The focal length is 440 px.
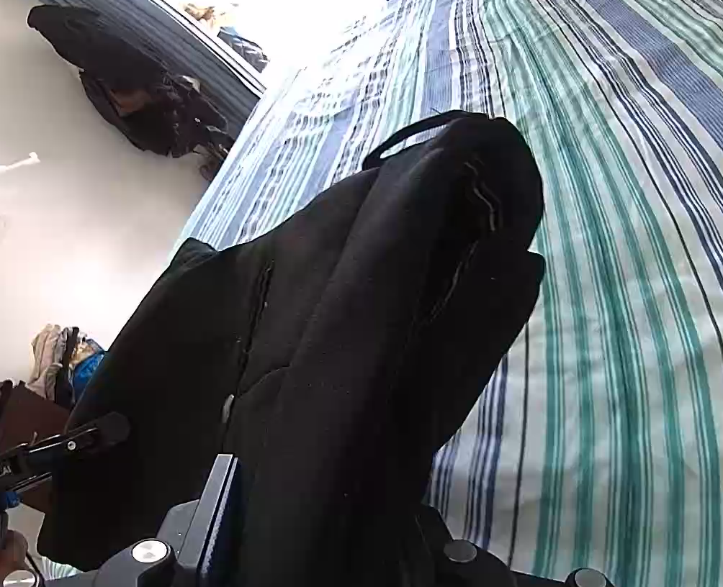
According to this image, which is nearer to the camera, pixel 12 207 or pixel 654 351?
pixel 654 351

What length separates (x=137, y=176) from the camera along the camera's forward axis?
2.272 meters

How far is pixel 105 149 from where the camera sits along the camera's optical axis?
2.132 meters

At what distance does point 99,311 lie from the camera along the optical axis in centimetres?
188.3

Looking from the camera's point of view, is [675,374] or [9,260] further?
[9,260]

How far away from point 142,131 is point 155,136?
89 millimetres

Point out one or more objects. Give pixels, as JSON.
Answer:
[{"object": "pants", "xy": [366, 320]}]

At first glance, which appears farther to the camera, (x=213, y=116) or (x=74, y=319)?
(x=213, y=116)

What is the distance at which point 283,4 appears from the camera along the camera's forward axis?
8.585ft

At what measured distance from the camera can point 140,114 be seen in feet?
6.973

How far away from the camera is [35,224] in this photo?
172.2cm

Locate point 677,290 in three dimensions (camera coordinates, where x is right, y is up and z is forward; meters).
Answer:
(0.193, 0.010, 0.220)

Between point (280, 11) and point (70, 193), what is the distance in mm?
1925

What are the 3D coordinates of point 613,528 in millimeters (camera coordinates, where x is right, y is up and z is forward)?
(122, -101, 160)

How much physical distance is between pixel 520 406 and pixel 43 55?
9.582 feet

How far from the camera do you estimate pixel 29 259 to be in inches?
65.44

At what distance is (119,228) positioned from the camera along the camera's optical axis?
2105mm

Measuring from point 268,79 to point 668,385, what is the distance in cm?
320.2
